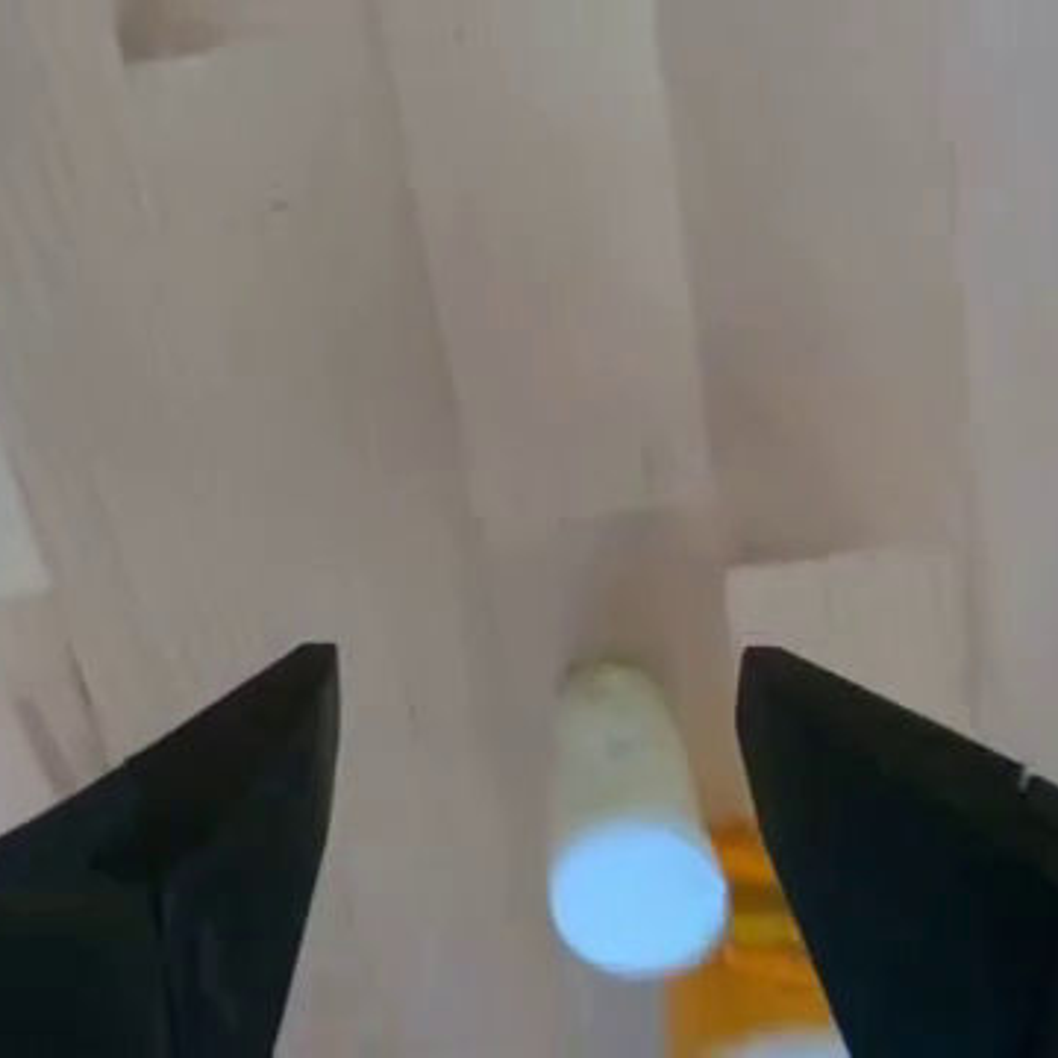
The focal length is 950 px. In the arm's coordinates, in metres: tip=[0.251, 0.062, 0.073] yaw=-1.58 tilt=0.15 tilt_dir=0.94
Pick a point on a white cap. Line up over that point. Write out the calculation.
White cap: at (639, 886)
Spot straight below the gripper: (555, 500)
Offset right in the image ≈ 0.015 m
Offset up in the image ≈ -0.045 m
Image right, in the arm's axes = (cos(yaw), sin(yaw)) = (cos(-1.58), sin(-1.58)) = (-0.009, -1.000)
Image up, in the arm's axes = (-sin(yaw), cos(yaw)) = (1.000, -0.009)
Move = offset right × image right + offset up × image up = 0.015 × (-0.009, -1.000) + (-0.045) × (1.000, -0.009) = (-0.045, -0.015) m
Target = tip + move = (0.251, 0.062) + (-0.045, -0.015) = (0.206, 0.047) m
Length of the move = √((-0.045)² + (-0.015)²) = 0.047 m
Lined up before the move (within 0.02 m)? 0.047 ≥ 0.02, so no
